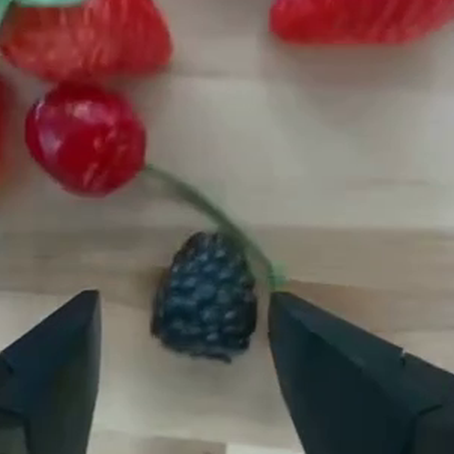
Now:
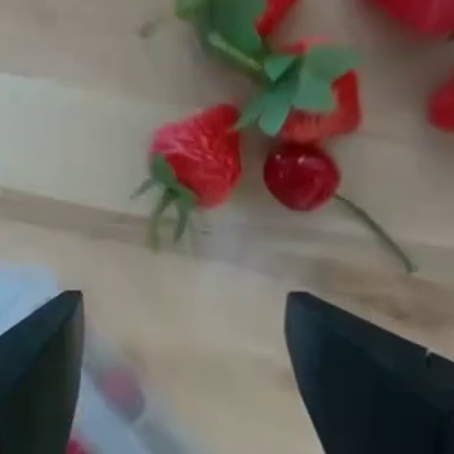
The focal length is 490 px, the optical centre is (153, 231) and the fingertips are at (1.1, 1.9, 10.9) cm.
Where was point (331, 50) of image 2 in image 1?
out of view
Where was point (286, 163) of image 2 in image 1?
[51, 116]
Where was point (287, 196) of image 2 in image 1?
[66, 172]
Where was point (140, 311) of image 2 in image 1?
out of view
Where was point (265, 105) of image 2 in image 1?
out of view
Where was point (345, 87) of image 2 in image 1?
out of view
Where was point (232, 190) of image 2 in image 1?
out of view
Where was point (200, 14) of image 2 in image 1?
out of view
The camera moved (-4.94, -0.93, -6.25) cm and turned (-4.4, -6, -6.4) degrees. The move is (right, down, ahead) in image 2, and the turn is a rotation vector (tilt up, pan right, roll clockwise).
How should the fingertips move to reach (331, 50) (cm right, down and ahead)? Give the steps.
Same point in image 1: out of view, so can't triangulate
Depth by eye ≈ 13.8 cm
Right of the camera = (x − centre x) × depth ÷ focal length = (331 − 153) × 13.8 ÷ 490 = 5.0 cm
Down from the camera = (y − centre y) × depth ÷ focal length = (50 − 231) × 13.8 ÷ 490 = -5.1 cm
Offset = (right, down, depth) − fingertips = (5.0, -5.1, 13.8) − (1.1, 1.9, 10.9) = (3.9, -7.0, 2.9) cm
Would closing now pinch that exact spot? no
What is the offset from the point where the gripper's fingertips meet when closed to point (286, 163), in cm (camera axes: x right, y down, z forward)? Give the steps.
Same point in image 1: (51, 116)
Lens distortion: small
Without the rotation = (51, 116) rotated by (4.4, 6, 6.4) degrees = (117, 70)
Disparity in x = 117 − 286 = -169 px
Pixels from centre = 117 − 153 = -36 px
Depth = (focal length × move right − pixels from centre × move ahead) ÷ disparity = (490 × (-4.94) − (-36) × (-6.25)) ÷ (-169) = (-2420.6 − 225) ÷ (-169) = -2645.6 ÷ (-169) = 15.7 cm
Right of the camera = (x − centre x) × depth ÷ focal length = (286 − 153) × 15.7 ÷ 490 = 4.3 cm
Down from the camera = (y − centre y) × depth ÷ focal length = (163 − 231) × 15.7 ÷ 490 = -2.2 cm
Offset = (right, down, depth) − fingertips = (4.3, -2.2, 15.7) − (1.1, 1.9, 10.9) = (3.2, -4.1, 4.8) cm
Would closing now pinch that exact spot? no
